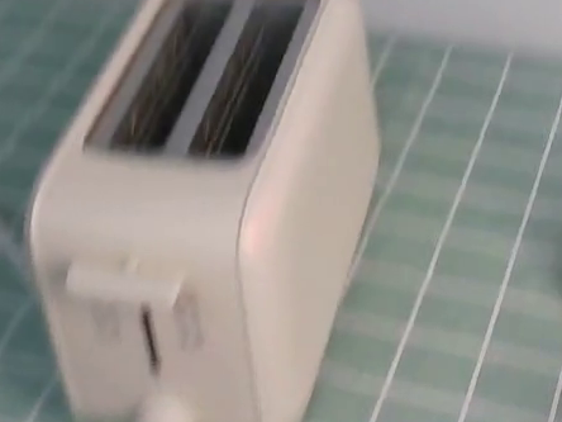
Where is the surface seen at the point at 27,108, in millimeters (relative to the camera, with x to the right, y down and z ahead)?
(-196, -80, 911)

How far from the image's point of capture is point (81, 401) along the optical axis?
667 millimetres

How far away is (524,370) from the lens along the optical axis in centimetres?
65.4

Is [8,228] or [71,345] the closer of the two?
[71,345]

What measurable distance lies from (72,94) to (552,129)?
375 millimetres

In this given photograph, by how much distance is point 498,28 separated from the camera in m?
0.866

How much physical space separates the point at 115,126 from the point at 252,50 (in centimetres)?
9.3

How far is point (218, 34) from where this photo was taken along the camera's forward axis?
64.5cm

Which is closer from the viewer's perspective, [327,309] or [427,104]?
[327,309]

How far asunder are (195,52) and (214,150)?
81 mm

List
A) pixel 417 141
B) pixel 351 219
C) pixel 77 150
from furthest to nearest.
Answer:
pixel 417 141 > pixel 351 219 > pixel 77 150

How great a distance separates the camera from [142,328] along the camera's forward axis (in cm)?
60.1

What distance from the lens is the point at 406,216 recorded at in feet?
2.482

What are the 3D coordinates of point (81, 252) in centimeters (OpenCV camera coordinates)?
(-9.7, 2.0, 57.6)

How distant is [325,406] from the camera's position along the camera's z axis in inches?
26.23

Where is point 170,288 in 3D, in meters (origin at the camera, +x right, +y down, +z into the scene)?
(-0.053, 0.037, 0.562)

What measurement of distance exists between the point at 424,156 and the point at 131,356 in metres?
0.272

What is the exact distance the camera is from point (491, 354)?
668mm

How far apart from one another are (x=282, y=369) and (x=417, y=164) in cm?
24.0

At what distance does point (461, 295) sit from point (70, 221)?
25.4cm

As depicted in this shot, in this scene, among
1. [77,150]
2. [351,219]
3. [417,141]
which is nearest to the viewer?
[77,150]

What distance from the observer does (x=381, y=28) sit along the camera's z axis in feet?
2.958

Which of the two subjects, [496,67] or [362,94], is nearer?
[362,94]
